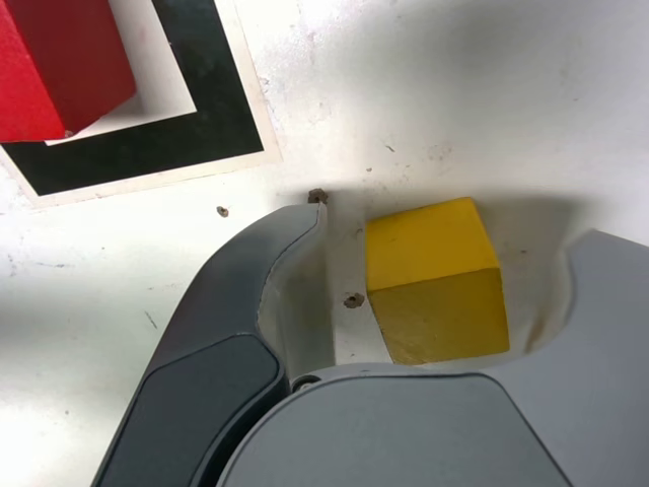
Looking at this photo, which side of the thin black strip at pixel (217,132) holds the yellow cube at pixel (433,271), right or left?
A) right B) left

A

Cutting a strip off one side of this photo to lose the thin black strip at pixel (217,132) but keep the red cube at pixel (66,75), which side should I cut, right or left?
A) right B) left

A

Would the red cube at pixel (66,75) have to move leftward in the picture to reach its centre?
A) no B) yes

A

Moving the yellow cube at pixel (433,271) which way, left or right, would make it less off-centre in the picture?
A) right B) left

B

